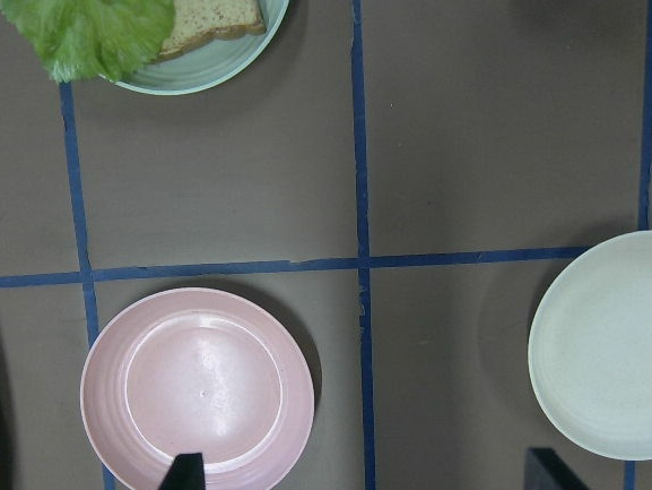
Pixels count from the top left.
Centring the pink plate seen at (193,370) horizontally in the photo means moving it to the right.
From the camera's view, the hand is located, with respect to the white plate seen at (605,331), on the left.
